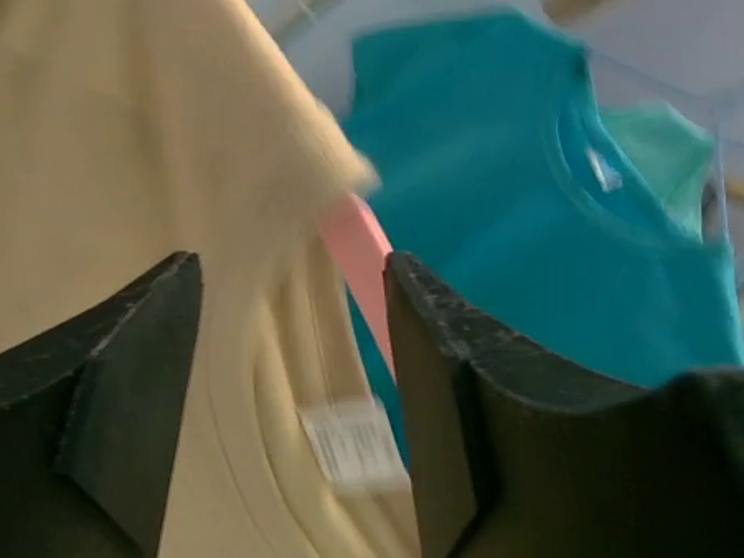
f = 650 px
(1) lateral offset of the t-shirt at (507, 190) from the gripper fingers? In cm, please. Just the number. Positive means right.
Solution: +15.9
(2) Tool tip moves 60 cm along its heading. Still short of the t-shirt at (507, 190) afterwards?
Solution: No.
